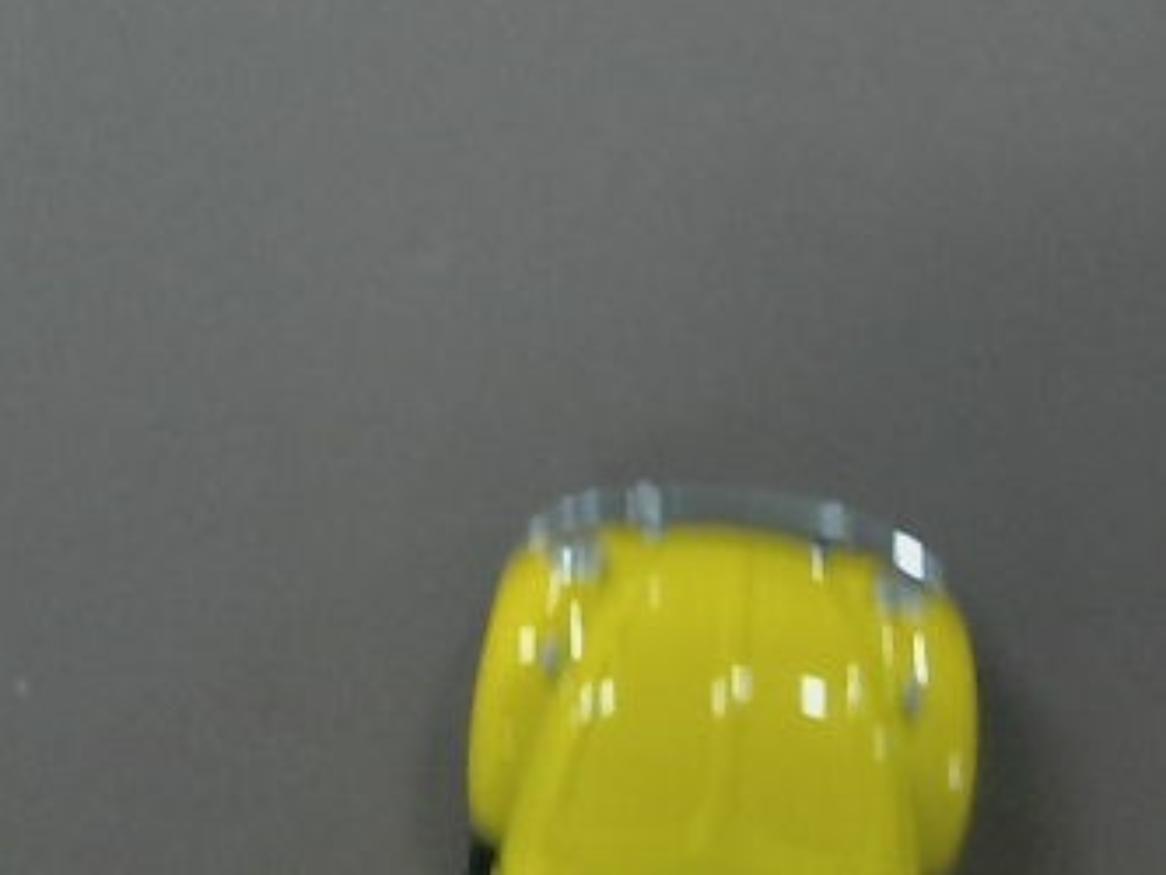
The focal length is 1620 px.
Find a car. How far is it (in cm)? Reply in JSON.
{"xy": [723, 708], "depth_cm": 15.0}
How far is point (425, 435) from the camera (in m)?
0.19
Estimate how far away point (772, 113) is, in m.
0.20
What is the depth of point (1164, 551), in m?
0.19
